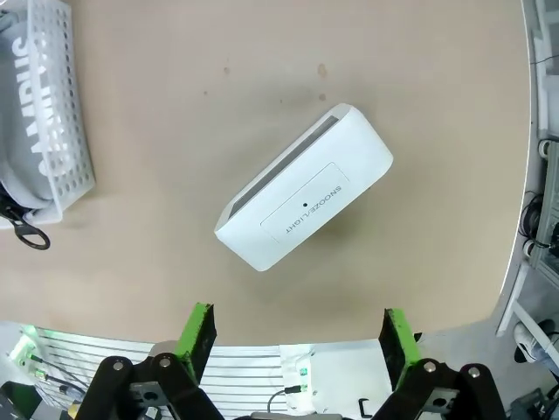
Between the point at (356, 67) and the point at (294, 255), the one closer to the camera is the point at (356, 67).
In this image, the depth of the point at (63, 72) is roughly 22.0 centimetres.
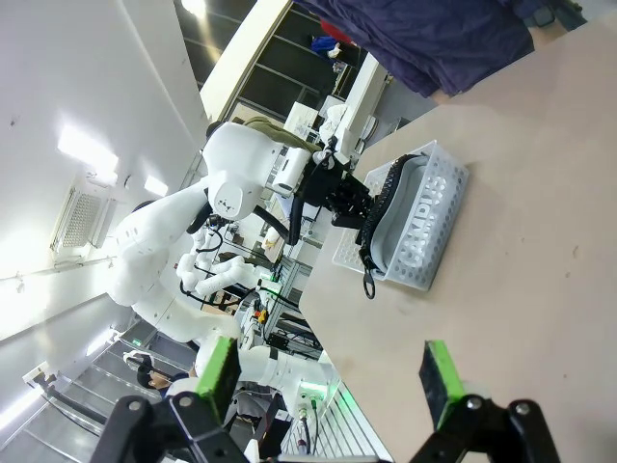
Between the point at (375, 129) and the point at (592, 167), the one closer to the camera is the point at (592, 167).
In this image, the depth of the point at (416, 43) is roughly 53.6 centimetres.
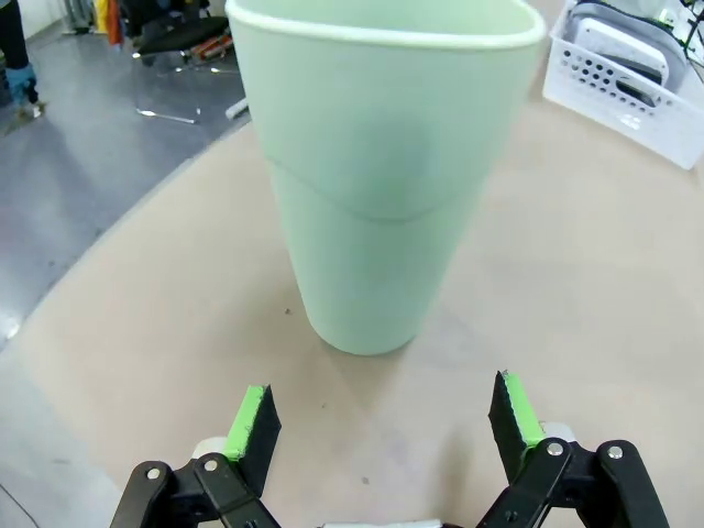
Between the point at (528, 320) and the point at (446, 112), the one closer to the camera is the point at (446, 112).
In this image, the depth of the point at (36, 420) is roughly 16.3 centimetres.
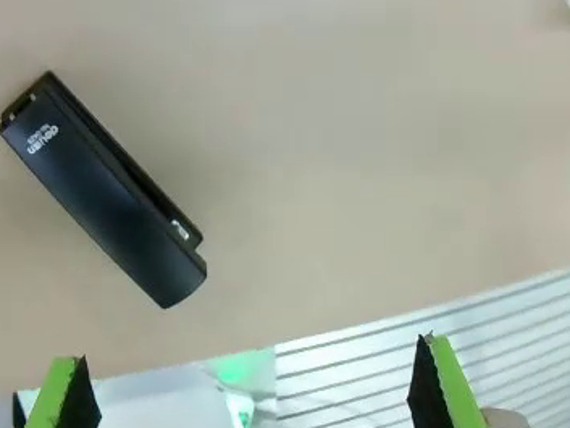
Between the point at (506, 265) and the point at (149, 267), the one closer to the camera is the point at (149, 267).
In this image, the depth of the point at (251, 423) is roughly 54.9 centimetres.
